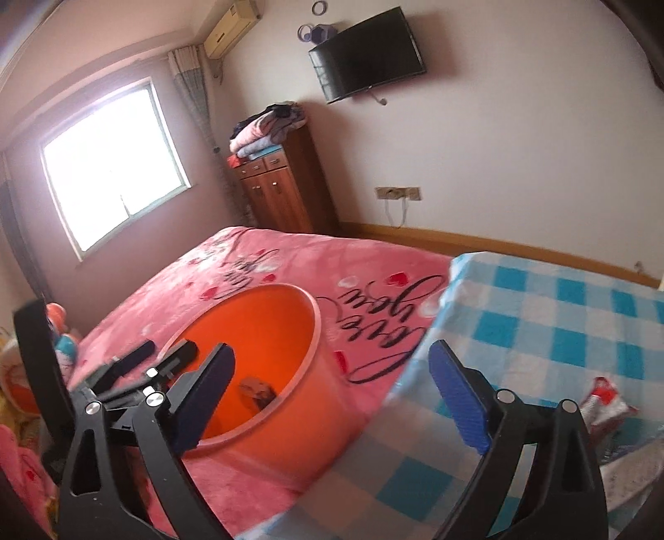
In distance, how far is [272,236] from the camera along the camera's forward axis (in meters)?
1.130

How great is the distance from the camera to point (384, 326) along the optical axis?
1.670ft

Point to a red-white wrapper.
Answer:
[604, 401]

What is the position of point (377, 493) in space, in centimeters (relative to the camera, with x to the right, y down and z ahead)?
(4.2, 21.3, 17.9)

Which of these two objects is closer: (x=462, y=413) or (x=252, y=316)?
(x=462, y=413)

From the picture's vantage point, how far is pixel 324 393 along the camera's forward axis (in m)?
0.199

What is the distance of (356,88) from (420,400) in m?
1.598

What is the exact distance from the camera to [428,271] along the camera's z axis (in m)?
0.601

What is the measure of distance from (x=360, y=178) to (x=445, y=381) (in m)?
1.851

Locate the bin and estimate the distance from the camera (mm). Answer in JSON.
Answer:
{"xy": [291, 407], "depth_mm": 163}

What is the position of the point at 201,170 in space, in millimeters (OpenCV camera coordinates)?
(-1387, -1100, 2254)

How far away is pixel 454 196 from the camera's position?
1362 mm

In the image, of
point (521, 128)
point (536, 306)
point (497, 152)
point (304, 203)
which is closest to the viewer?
point (536, 306)

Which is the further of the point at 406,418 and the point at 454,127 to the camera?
the point at 454,127

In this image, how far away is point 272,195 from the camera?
6.958 feet

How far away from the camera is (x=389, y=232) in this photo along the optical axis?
1.894 m

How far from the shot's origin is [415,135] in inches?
50.56

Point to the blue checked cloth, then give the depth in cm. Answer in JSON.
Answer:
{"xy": [540, 316], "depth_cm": 27.0}

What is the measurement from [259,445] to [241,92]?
2813mm

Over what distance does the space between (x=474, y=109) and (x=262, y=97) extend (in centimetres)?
181.6
